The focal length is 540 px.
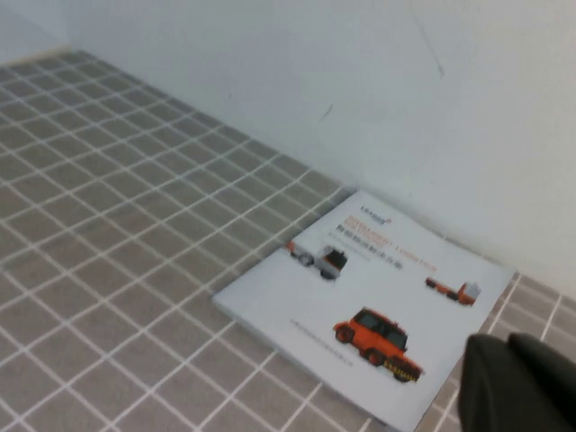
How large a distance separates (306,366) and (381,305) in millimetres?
122

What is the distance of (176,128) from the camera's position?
72.8cm

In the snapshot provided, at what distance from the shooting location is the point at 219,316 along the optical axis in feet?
1.657

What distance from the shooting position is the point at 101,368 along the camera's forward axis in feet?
1.432

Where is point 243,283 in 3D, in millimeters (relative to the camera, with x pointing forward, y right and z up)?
(540, -43, -56)

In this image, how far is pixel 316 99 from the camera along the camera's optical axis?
0.685 m

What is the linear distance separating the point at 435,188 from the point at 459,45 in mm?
176

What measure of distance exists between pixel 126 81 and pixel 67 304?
41.8cm

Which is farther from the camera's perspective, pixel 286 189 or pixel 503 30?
pixel 286 189

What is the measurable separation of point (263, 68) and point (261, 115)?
0.220ft

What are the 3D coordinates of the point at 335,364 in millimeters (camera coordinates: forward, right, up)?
(493, 44, -123)

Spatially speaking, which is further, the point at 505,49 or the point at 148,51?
the point at 148,51

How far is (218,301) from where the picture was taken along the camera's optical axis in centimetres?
51.6

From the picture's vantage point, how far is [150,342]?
46.6cm

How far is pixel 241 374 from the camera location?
46.3 centimetres

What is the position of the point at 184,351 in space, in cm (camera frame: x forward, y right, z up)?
(46.7, -8.7, -10.6)

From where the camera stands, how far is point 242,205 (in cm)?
64.0

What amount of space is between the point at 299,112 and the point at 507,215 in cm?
28.4

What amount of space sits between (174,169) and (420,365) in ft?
1.177

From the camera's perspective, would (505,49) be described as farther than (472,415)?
Yes

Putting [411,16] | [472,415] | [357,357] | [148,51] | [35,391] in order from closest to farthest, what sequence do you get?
[472,415] < [35,391] < [357,357] < [411,16] < [148,51]

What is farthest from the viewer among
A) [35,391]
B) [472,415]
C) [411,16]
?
[411,16]

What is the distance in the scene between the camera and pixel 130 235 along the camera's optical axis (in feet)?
1.829
